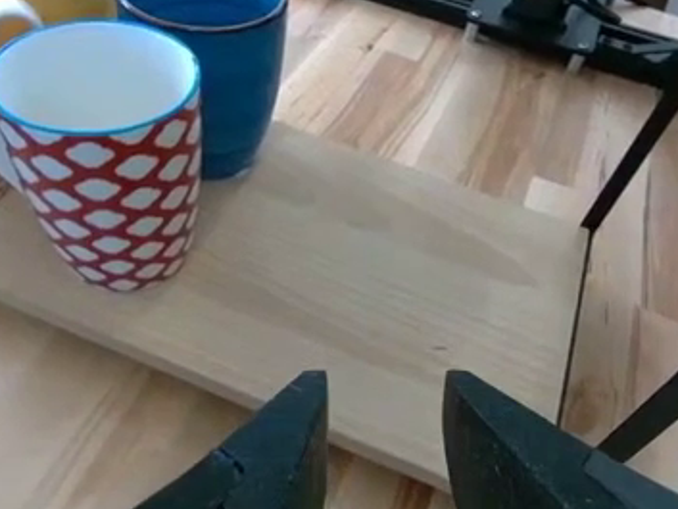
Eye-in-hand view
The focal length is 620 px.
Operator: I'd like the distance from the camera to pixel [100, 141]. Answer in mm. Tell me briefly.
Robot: It's 237 mm away.
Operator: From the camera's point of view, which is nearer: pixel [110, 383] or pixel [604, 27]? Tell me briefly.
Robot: That's pixel [110, 383].
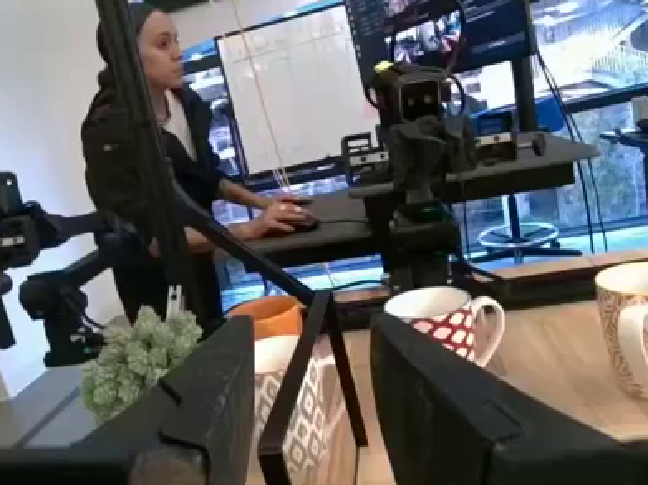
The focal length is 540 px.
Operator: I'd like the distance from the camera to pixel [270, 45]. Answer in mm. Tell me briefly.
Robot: It's 3264 mm away.
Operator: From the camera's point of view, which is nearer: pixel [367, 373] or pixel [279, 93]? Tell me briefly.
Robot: That's pixel [367, 373].
